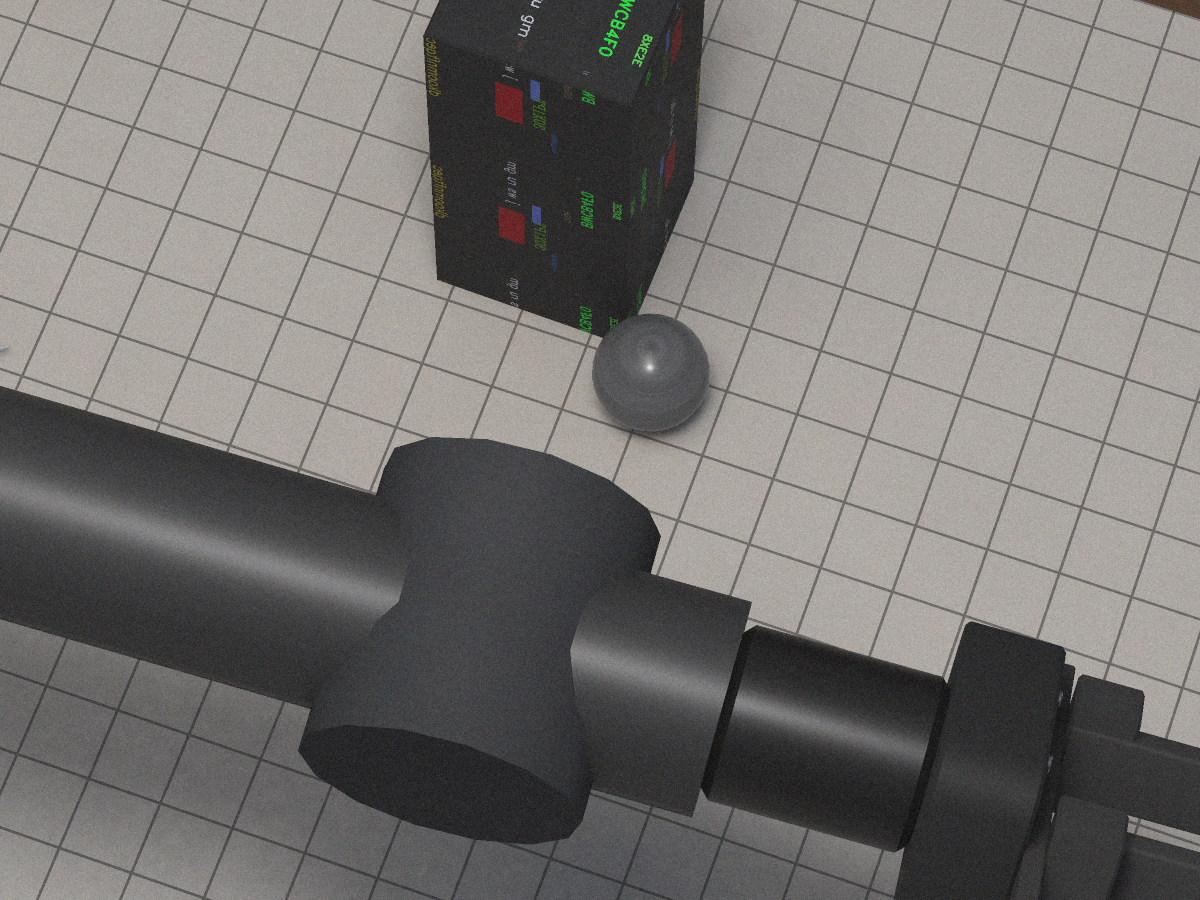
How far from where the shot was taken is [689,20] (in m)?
1.436

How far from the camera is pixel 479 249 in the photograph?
1520 mm

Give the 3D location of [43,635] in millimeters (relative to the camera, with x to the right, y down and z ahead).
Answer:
(-186, 62, 1503)

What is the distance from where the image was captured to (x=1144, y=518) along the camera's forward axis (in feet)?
4.997

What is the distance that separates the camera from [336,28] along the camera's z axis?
1.595 metres

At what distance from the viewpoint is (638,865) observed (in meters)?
1.473

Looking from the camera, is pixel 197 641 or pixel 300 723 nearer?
pixel 197 641

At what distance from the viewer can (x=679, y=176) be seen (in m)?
1.534

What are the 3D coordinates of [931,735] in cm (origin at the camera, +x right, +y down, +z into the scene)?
(9.1, 7.8, 123.4)

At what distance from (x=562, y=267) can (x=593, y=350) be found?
0.048m

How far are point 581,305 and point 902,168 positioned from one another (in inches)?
5.13

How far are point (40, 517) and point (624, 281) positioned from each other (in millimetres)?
325

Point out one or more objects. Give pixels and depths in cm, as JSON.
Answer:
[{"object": "ball", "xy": [650, 372], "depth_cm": 150.1}]

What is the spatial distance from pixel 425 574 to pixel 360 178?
0.365 meters

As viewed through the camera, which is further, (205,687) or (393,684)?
(205,687)

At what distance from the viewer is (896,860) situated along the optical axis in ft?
4.837

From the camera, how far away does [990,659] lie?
1.255 metres
